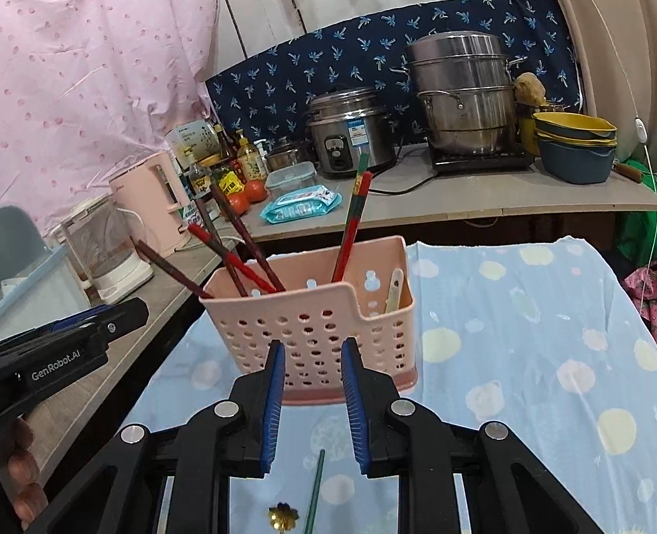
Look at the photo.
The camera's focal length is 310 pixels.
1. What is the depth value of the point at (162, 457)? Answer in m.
approx. 0.059 meters
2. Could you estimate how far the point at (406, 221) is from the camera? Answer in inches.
approx. 23.5 inches
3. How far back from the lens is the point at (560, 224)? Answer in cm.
approx. 59.4 centimeters
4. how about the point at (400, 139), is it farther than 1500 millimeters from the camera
no
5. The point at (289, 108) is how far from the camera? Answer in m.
approx. 1.104 meters
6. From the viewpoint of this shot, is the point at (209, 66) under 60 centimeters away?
no
